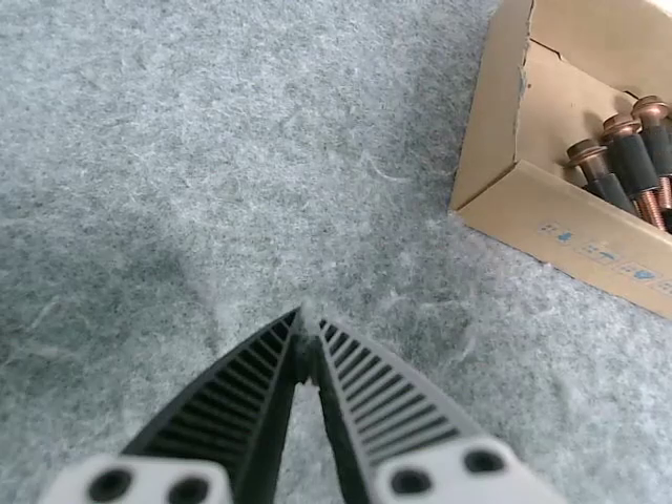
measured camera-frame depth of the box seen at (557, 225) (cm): 21
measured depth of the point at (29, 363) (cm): 15
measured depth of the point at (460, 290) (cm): 21
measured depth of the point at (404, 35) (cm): 26
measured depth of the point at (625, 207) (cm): 25
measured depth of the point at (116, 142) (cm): 19
